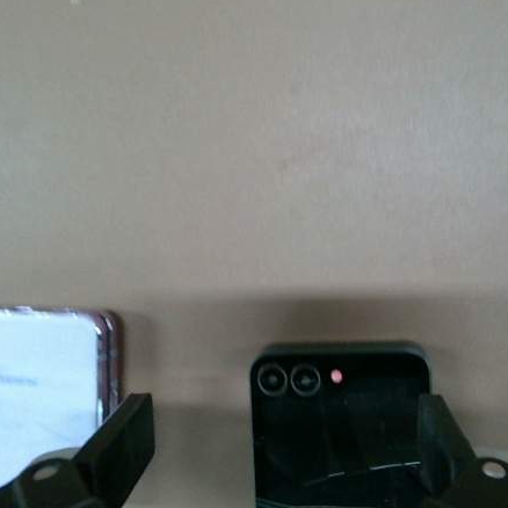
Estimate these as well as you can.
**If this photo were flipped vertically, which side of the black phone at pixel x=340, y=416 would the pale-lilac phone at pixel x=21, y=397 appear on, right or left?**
left

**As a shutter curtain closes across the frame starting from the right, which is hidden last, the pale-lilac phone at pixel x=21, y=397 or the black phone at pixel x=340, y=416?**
the pale-lilac phone

